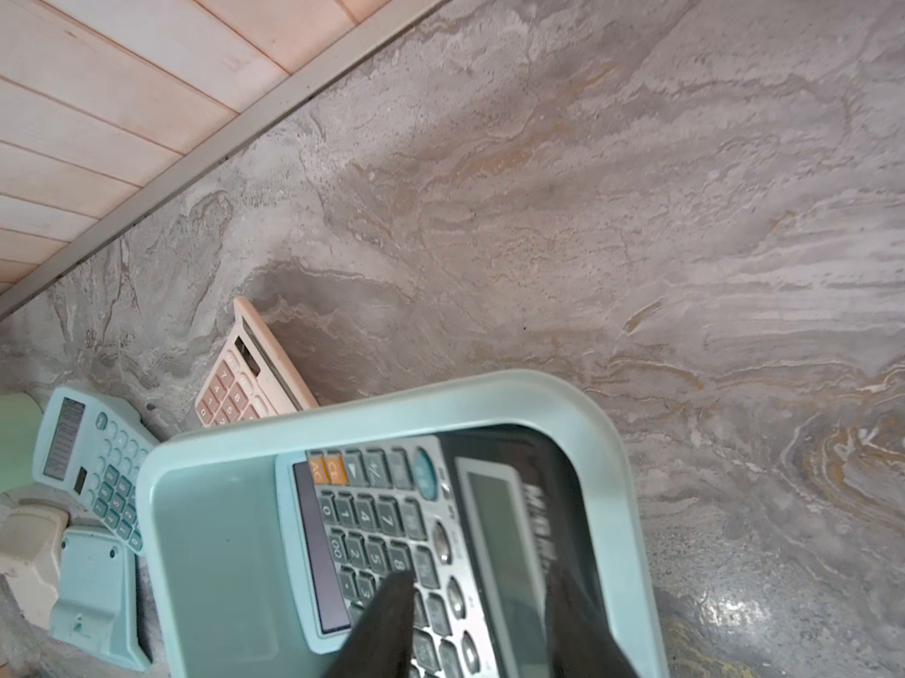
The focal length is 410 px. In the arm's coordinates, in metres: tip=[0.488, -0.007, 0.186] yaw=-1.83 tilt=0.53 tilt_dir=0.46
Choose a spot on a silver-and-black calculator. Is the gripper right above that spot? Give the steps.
Silver-and-black calculator: pixel (357, 536)
Spot straight below the gripper: (585, 427)
Gap right in the picture ≈ -0.101 m
Gap up in the picture ≈ -0.042 m
Picture right, in the arm's axes = (cos(yaw), sin(yaw)) = (cos(-1.83), sin(-1.83)) = (-0.256, -0.967)
Picture up, in the arm's axes = (-sin(yaw), cos(yaw)) = (0.967, -0.256)
Move = gap right × picture right + gap up × picture up = -0.101 × (-0.256, -0.967) + (-0.042) × (0.967, -0.256) = (-0.015, 0.108) m
Target = tip + move = (0.488, -0.007) + (-0.015, 0.108) = (0.473, 0.101) m
Distance to move = √((-0.015)² + 0.108²) = 0.109 m
Lined up (within 0.02 m)? 0.109 ≥ 0.02, so no
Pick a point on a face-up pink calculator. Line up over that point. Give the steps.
Face-up pink calculator: pixel (256, 386)
Spot straight below the gripper: (585, 427)
Gap right in the picture ≈ -0.256 m
Gap up in the picture ≈ 0.013 m
Picture right, in the arm's axes = (cos(yaw), sin(yaw)) = (cos(-1.83), sin(-1.83)) = (-0.256, -0.967)
Picture up, in the arm's axes = (-sin(yaw), cos(yaw)) = (0.967, -0.256)
Move = gap right × picture right + gap up × picture up = -0.256 × (-0.256, -0.967) + 0.013 × (0.967, -0.256) = (0.078, 0.244) m
Target = tip + move = (0.488, -0.007) + (0.078, 0.244) = (0.566, 0.237) m
Distance to move = √(0.078² + 0.244²) = 0.256 m
Lined up before the move (within 0.02 m)? 0.256 ≥ 0.02, so no
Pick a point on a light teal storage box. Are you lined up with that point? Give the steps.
Light teal storage box: pixel (244, 667)
Spot straight below the gripper: (585, 427)
Gap right in the picture ≈ -0.154 m
Gap up in the picture ≈ -0.106 m
Picture right, in the arm's axes = (cos(yaw), sin(yaw)) = (cos(-1.83), sin(-1.83)) = (-0.256, -0.967)
Picture up, in the arm's axes = (-sin(yaw), cos(yaw)) = (0.967, -0.256)
Move = gap right × picture right + gap up × picture up = -0.154 × (-0.256, -0.967) + (-0.106) × (0.967, -0.256) = (-0.063, 0.176) m
Target = tip + move = (0.488, -0.007) + (-0.063, 0.176) = (0.425, 0.169) m
Distance to move = √((-0.063)² + 0.176²) = 0.187 m
Lined up (within 0.02 m)? 0.187 ≥ 0.02, so no
